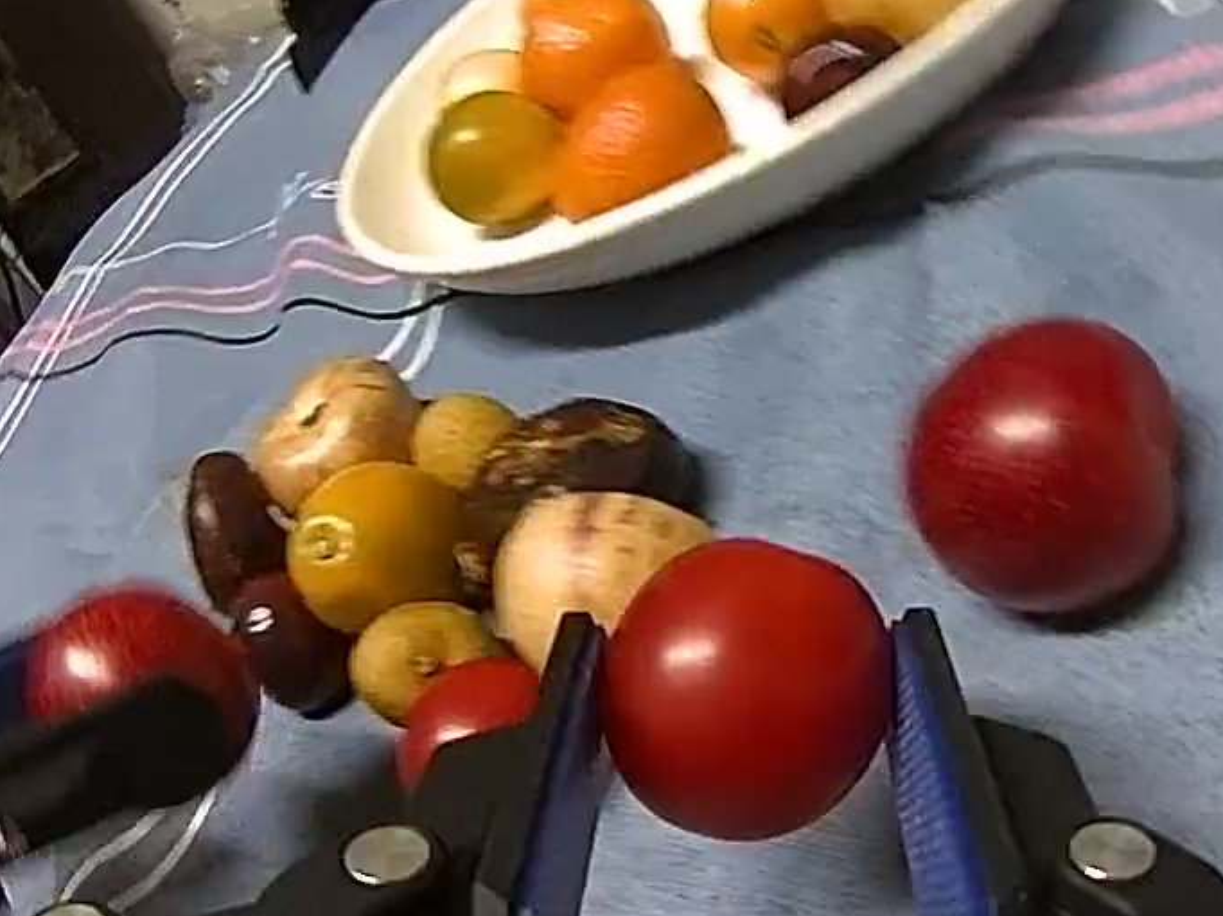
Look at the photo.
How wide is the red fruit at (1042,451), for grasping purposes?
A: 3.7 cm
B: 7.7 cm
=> A
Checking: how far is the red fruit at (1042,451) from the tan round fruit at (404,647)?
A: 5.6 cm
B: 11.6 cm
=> B
